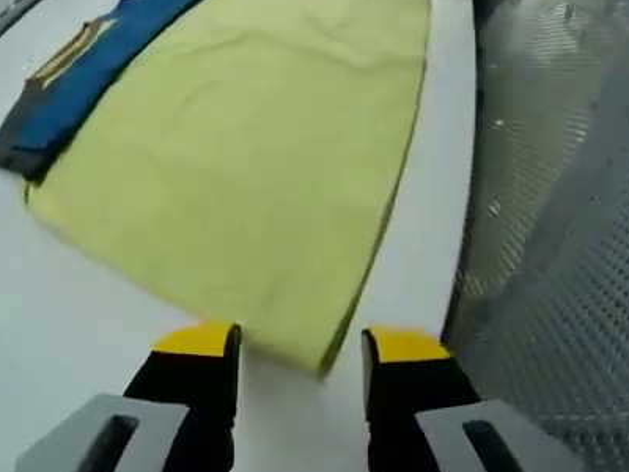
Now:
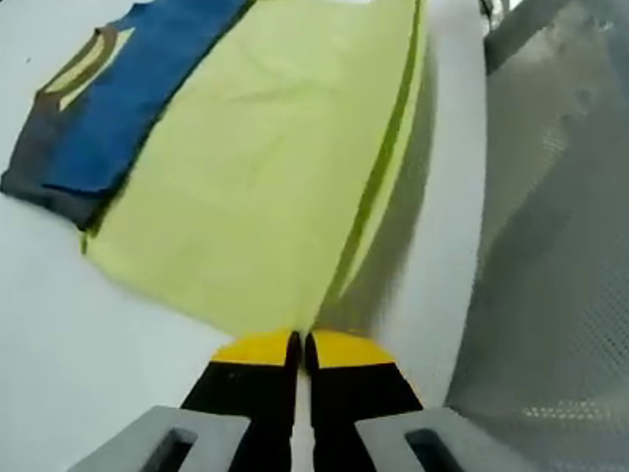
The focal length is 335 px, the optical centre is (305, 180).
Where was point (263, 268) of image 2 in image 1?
[174, 205]
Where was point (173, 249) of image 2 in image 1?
[96, 191]
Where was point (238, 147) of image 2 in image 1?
[179, 93]
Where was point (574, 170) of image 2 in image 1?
[579, 70]
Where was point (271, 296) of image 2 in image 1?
[176, 236]
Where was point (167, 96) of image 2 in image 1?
[126, 61]
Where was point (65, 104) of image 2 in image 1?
[46, 85]
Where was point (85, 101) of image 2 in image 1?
[61, 79]
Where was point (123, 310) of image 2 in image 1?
[43, 255]
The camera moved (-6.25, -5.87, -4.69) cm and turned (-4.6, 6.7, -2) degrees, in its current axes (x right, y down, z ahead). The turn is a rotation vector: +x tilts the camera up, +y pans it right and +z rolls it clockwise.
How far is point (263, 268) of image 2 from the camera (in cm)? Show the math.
Same point in image 1: (174, 205)
Lens distortion: too large to triangulate
Estimated depth: about 20.7 cm
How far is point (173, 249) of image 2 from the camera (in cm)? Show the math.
Same point in image 1: (96, 191)
Lens distortion: too large to triangulate
Estimated depth: about 21.3 cm
